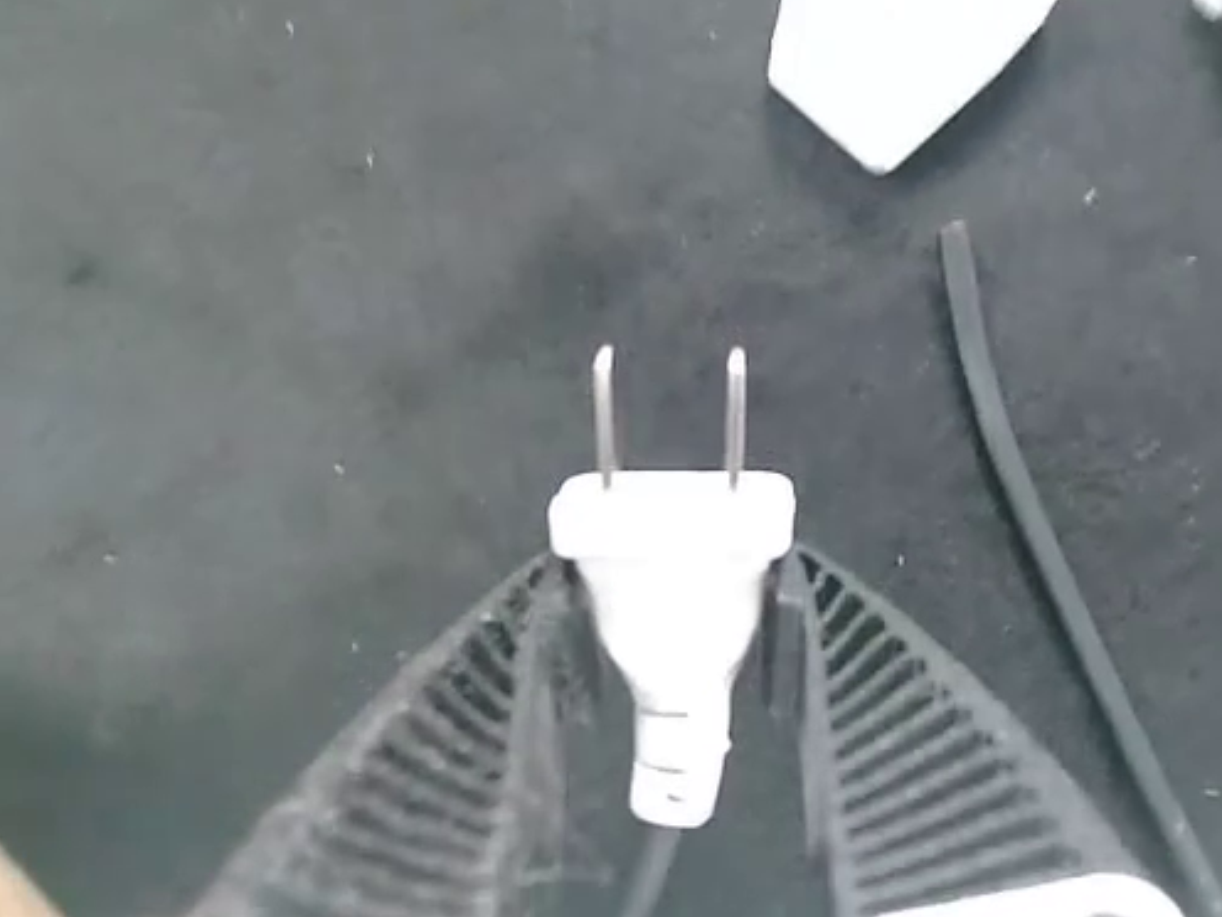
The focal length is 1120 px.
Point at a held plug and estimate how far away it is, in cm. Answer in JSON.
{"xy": [671, 523], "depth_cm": 11.8}
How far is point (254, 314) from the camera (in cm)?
18.8
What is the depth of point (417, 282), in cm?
19.1
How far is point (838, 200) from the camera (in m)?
0.20
